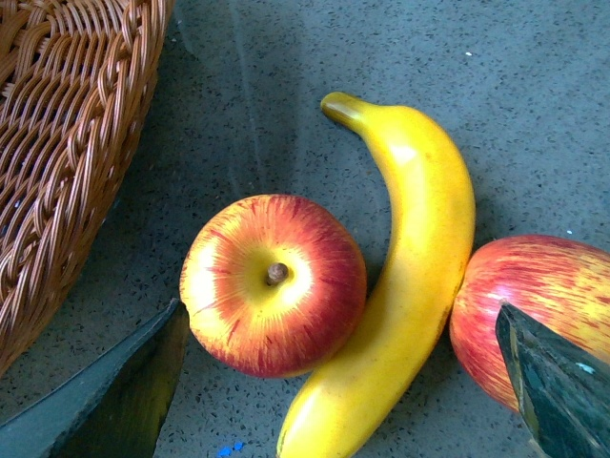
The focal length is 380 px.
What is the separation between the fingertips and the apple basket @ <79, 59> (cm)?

20.7

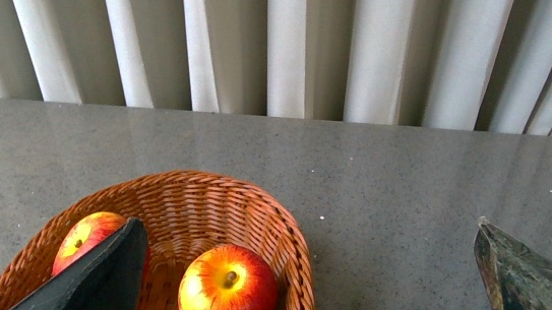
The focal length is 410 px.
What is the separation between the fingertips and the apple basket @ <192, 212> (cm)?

33.1

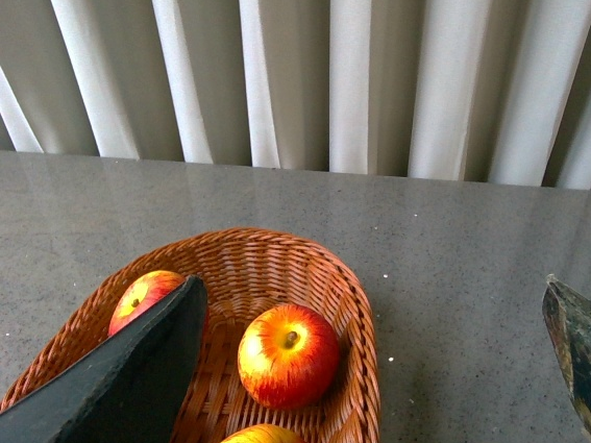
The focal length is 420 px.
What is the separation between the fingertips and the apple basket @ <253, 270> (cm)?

33.0

